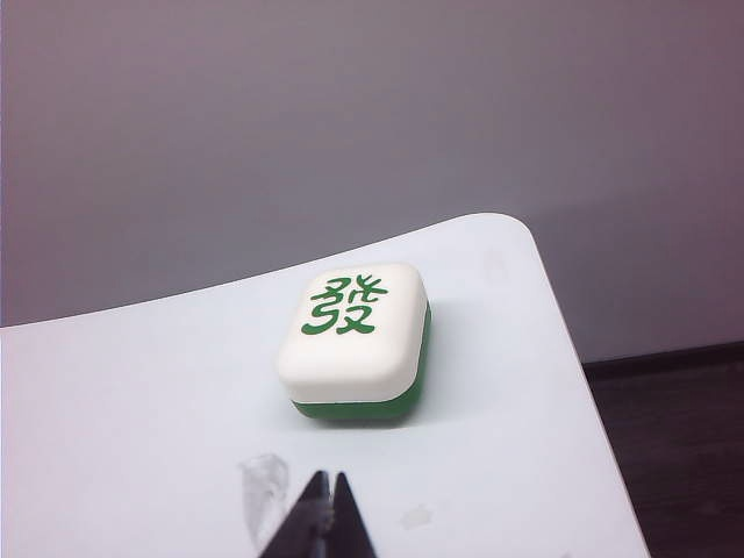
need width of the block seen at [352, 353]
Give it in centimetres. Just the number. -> 8.8
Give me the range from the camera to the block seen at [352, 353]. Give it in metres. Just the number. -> 0.306
